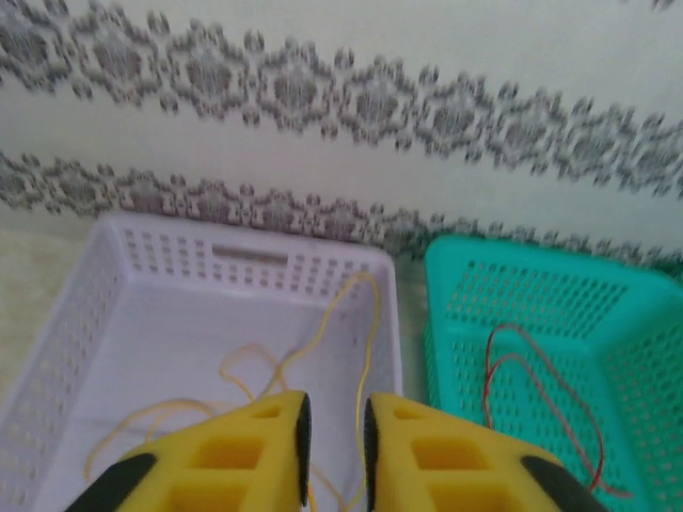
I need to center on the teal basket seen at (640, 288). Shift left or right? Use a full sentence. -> To grasp the teal basket seen at (640, 288), the jaws have to slide right.
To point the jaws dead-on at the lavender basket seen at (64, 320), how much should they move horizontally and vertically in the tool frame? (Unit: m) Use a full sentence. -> The gripper should go 0.200 m to the left and 0.102 m down.
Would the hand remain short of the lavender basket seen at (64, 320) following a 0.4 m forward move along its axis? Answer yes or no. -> no
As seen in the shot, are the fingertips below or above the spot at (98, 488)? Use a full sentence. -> In the shot, the fingertips are above the spot at (98, 488).
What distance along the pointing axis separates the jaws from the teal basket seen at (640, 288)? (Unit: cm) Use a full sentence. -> Looking down the gripper's axis, the fingertips are behind the teal basket seen at (640, 288) by 27.9 cm.
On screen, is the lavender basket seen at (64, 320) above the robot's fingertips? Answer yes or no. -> Yes.
